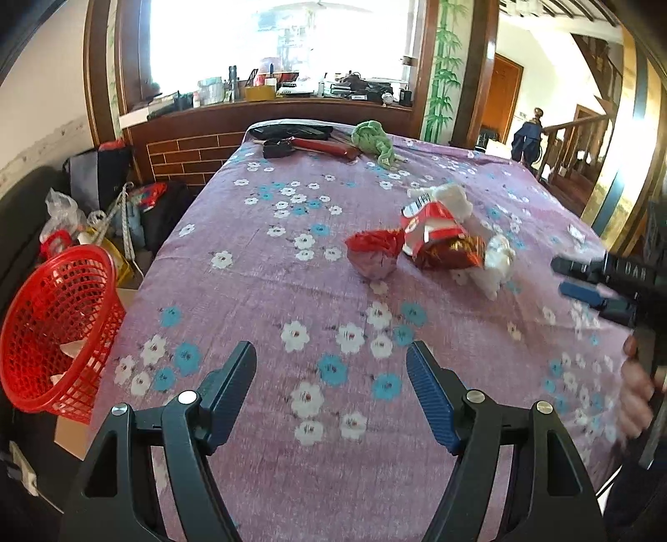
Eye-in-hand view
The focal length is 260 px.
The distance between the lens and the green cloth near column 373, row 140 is 48.4cm.
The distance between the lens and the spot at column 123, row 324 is 17.6cm.
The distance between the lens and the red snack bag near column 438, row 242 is 23.7cm.
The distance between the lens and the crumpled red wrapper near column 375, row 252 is 22.0cm.
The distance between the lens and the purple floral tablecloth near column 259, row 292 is 22.2cm.
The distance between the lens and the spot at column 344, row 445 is 13.8cm.
